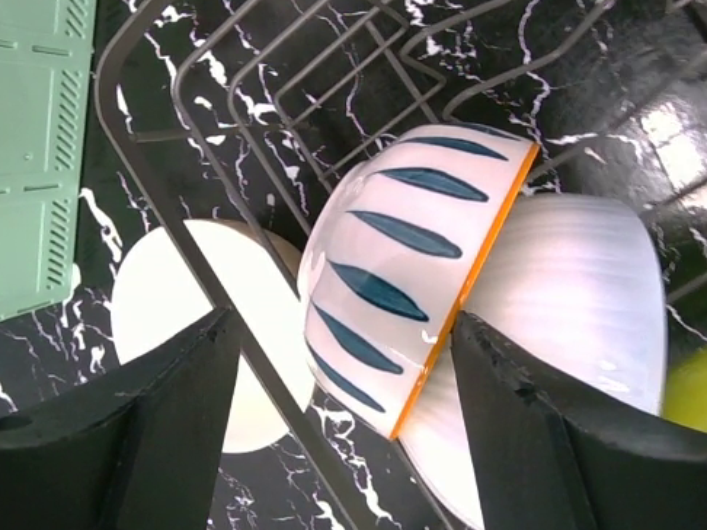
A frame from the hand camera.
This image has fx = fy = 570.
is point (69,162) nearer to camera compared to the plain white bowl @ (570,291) no
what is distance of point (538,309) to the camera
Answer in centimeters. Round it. 14 centimeters
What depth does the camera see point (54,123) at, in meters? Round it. 0.33 meters
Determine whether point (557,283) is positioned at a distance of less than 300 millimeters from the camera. yes
